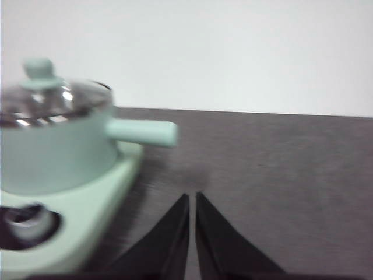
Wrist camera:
How far ahead of the fingertips is the steamer at x=55, y=152, measured along the gripper's pointing direction? (Unit: centimetres) Answer: 15.1cm
